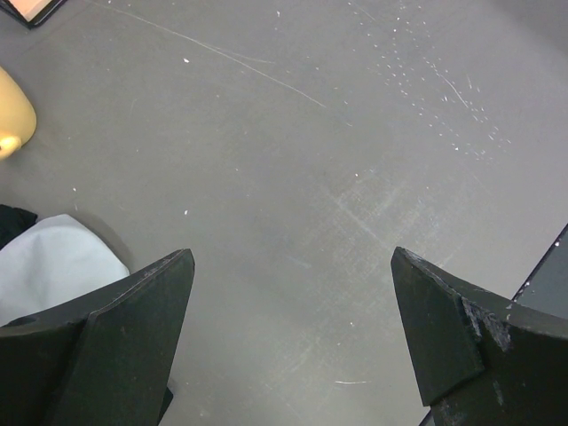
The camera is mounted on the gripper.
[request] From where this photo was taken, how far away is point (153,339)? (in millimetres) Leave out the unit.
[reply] 109
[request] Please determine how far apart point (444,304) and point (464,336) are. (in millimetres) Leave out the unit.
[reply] 13
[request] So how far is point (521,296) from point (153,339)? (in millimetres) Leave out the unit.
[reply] 349
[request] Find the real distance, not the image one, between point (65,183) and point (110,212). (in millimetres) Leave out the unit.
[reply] 52
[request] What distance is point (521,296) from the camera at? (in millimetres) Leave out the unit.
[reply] 330
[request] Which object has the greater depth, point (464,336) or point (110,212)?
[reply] point (110,212)
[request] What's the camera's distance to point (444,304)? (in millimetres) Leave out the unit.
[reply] 97
